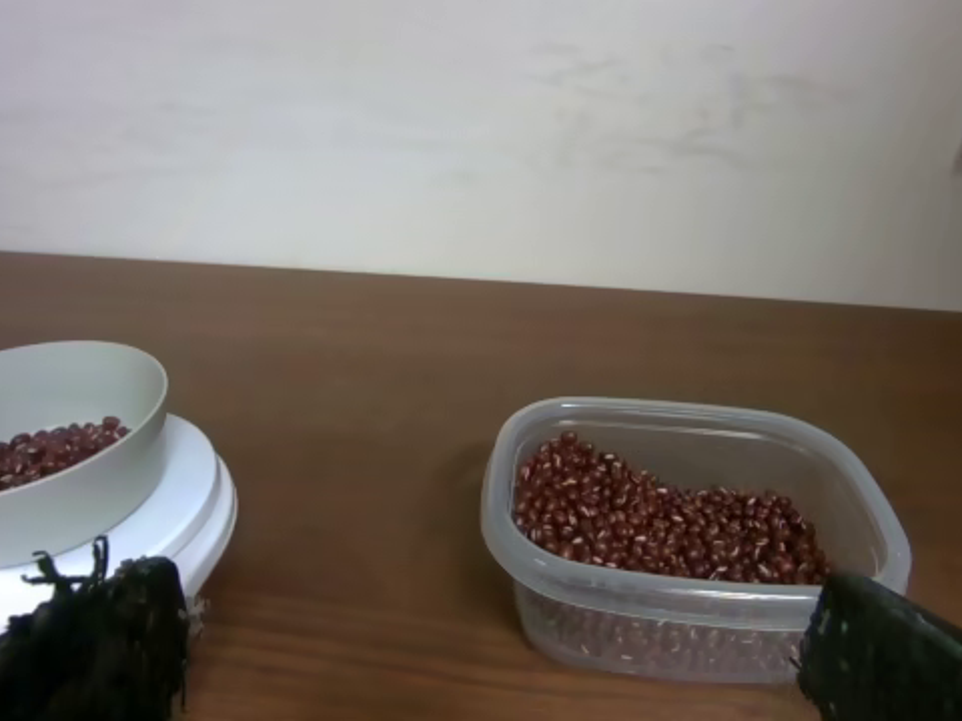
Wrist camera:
[request] How far is the white bowl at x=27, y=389 in front of your fingers, counting only the gripper's forward direction, in inches?
[reply] approx. 8.3 in
[request] For alignment with the white bowl, is a left correction of the hand required?
[reply] yes
